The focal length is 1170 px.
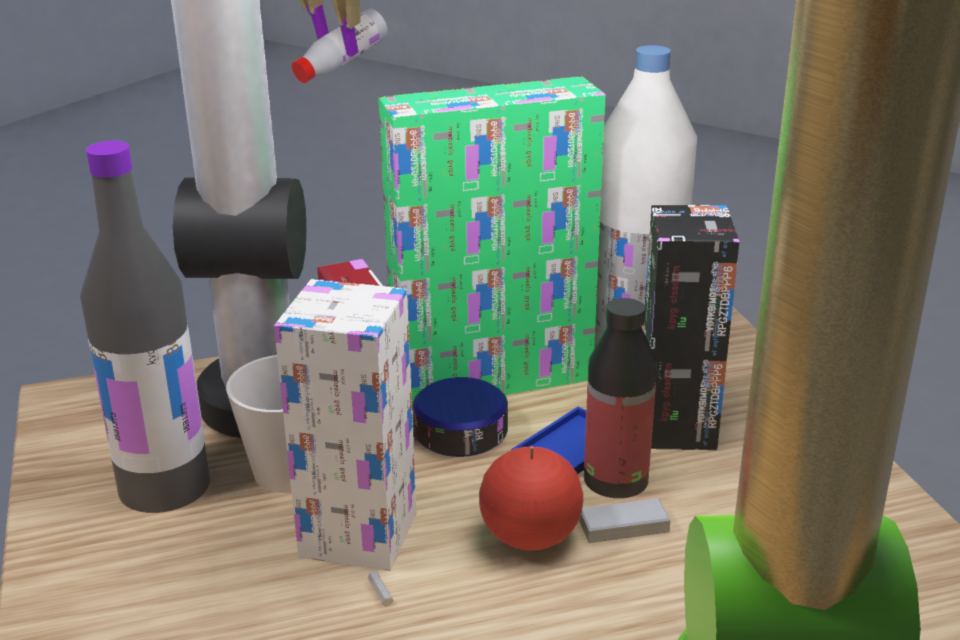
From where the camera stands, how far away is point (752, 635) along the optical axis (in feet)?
2.207

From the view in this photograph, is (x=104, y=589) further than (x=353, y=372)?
Yes

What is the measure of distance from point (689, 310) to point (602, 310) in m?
0.165

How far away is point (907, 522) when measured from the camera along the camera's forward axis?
37.07 inches

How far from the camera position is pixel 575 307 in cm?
109.2

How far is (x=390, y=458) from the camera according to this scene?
86.1 centimetres

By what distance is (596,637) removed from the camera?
2.727 ft

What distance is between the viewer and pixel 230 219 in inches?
38.24

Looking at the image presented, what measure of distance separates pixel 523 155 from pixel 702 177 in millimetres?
2723

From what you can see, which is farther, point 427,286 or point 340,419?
point 427,286

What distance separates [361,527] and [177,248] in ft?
0.940

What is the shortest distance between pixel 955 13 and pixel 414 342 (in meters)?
0.624

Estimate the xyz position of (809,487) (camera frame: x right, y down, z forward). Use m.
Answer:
(0.178, 0.091, 0.635)

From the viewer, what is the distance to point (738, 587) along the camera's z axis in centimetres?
67.6

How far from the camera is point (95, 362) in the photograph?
0.908m

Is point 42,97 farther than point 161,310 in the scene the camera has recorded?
Yes

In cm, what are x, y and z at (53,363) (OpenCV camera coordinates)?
(-96.9, 9.9, 266.8)

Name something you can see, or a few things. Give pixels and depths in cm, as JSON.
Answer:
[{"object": "box", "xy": [689, 320], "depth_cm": 97.1}]
